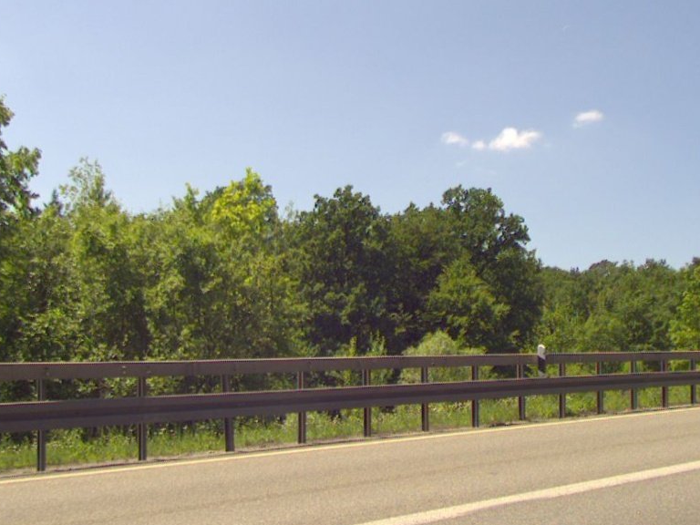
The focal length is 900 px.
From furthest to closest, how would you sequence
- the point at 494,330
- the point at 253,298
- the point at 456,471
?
the point at 494,330 → the point at 253,298 → the point at 456,471

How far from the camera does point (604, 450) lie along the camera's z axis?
11.6 m

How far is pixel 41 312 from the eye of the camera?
828 inches

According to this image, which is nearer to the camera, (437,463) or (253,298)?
(437,463)

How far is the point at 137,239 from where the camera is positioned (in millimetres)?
20281

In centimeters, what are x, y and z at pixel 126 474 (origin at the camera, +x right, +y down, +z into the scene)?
(-233, 212, 912)

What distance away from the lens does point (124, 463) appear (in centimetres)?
986

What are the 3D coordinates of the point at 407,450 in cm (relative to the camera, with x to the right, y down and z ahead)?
(72, 230, 1144)

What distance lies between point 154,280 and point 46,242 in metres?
2.82

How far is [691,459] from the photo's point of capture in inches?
429

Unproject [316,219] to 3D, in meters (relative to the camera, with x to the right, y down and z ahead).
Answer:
(-2.86, -3.34, 74.21)

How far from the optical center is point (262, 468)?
31.6ft

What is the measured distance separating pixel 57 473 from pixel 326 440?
4537 millimetres

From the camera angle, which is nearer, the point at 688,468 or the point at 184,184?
the point at 688,468

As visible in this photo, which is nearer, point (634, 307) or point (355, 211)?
point (634, 307)

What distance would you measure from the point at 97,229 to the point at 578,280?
6043 centimetres

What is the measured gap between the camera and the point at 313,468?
31.8ft

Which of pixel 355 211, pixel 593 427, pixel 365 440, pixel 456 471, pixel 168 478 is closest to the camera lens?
pixel 168 478

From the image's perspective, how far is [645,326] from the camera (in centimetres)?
6656

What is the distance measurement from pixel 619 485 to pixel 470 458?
2076 mm

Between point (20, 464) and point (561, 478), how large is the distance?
20.3 feet

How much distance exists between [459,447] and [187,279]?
31.8 ft

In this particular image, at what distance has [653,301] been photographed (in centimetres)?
6863
